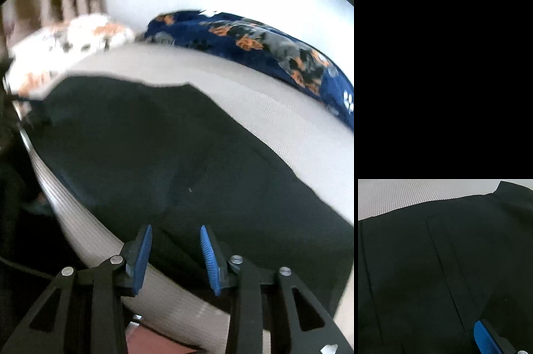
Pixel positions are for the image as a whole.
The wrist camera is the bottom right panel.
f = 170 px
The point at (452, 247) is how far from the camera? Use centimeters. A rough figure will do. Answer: about 16 cm
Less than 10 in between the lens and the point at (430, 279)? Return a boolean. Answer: true
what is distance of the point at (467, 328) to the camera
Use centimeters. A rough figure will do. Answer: about 12 cm
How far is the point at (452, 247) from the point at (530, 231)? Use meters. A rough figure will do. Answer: about 0.11 m
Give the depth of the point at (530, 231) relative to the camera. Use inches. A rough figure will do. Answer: about 7 in
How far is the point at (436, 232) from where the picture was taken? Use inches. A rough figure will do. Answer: about 7 in
